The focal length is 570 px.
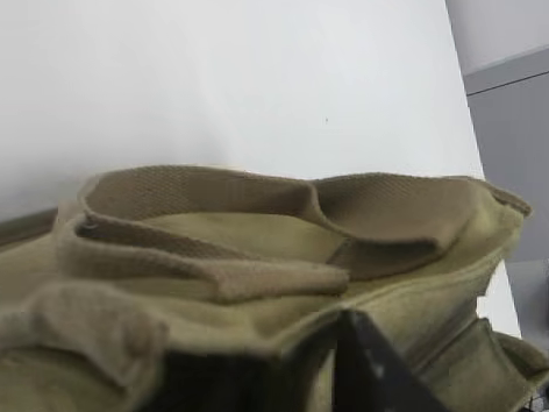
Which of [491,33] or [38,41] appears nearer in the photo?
[38,41]

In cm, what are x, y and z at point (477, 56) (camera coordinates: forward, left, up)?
(63.0, -22.5, 16.5)

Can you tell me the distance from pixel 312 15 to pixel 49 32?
0.177 m

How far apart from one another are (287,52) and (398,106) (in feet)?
0.449

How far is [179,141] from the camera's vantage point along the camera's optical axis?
0.255 m

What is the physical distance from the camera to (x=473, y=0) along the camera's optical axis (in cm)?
60.3

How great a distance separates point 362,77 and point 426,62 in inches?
4.46

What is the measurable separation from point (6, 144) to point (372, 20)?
290mm

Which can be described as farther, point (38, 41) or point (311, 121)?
point (311, 121)

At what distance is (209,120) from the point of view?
26.9 centimetres

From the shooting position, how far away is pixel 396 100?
42.7 cm

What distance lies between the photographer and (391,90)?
1.393 feet

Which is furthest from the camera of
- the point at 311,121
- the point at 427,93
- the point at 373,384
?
the point at 427,93

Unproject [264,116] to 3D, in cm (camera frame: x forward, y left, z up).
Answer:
(29.9, 0.5, 4.7)

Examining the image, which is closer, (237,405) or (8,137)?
(237,405)

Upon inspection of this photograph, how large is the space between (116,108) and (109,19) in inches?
1.45

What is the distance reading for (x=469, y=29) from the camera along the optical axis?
24.43 inches

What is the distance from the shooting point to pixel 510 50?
1.996 feet

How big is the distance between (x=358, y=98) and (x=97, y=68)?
0.200 m

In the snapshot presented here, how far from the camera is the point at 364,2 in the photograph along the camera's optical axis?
1.336 ft

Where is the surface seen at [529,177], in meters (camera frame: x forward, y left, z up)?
(0.770, -0.346, 0.039)

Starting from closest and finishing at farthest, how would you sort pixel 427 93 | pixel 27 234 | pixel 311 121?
pixel 27 234 → pixel 311 121 → pixel 427 93

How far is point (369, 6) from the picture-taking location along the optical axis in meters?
0.413
